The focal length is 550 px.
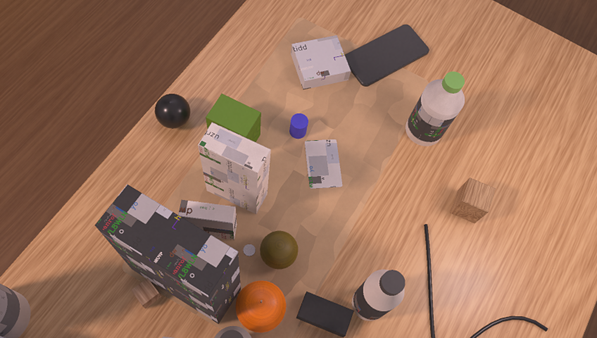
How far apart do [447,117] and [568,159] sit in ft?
0.88

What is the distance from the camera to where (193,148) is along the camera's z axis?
89.8 cm

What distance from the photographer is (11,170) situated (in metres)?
1.57

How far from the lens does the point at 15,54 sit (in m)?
1.72

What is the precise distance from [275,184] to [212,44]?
0.951ft

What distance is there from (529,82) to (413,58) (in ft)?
0.71

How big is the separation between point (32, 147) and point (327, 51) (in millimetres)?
1059

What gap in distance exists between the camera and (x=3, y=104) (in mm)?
1651

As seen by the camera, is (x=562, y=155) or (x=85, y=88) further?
(x=85, y=88)

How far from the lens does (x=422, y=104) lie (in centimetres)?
85.4

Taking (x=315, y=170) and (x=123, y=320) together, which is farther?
(x=315, y=170)

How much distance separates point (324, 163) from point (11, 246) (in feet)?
3.37

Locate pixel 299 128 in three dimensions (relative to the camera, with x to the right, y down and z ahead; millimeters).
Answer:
(2, -65, 887)

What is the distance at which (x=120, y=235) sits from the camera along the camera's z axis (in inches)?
24.12

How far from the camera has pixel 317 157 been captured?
0.91 metres

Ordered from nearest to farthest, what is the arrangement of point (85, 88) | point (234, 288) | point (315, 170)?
1. point (234, 288)
2. point (315, 170)
3. point (85, 88)

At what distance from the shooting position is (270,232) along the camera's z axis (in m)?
0.85

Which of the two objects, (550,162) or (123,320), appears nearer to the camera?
(123,320)

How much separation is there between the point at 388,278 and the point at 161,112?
43.8 centimetres

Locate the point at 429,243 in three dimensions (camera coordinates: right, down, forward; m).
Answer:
(0.205, 0.116, 0.860)

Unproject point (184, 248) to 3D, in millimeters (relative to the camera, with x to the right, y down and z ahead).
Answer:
(-127, 88, 613)

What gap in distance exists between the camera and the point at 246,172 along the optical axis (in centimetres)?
72.6

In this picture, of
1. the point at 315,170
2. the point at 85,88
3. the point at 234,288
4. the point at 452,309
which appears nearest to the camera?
the point at 234,288
